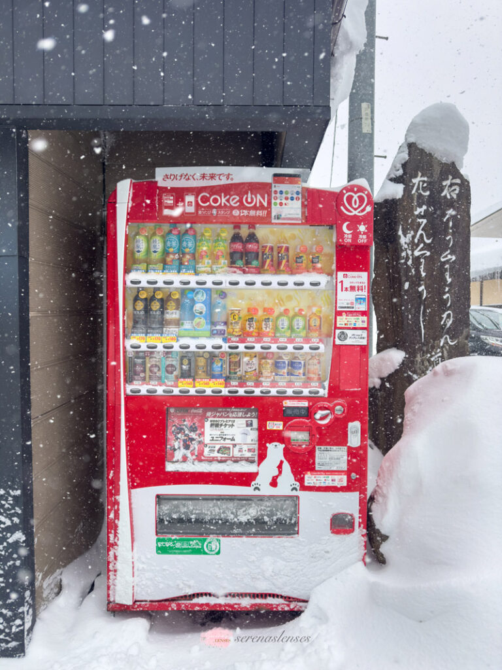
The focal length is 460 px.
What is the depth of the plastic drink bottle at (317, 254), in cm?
252.3
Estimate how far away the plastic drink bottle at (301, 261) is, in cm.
252.3
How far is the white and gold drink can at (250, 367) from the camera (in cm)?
257.4
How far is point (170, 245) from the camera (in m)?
2.535
